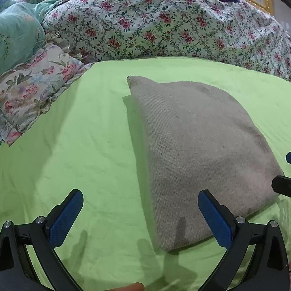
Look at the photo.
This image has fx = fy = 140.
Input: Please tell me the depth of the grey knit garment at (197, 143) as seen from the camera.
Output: Roughly 6.4 inches.
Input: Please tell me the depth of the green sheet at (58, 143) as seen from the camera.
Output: Roughly 10.3 inches.
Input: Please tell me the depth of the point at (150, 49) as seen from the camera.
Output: Roughly 17.8 inches.
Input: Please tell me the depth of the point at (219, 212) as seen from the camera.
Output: Roughly 2.9 inches.
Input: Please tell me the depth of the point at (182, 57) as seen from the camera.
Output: Roughly 18.0 inches.
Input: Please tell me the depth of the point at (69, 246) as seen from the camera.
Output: Roughly 5.3 inches.
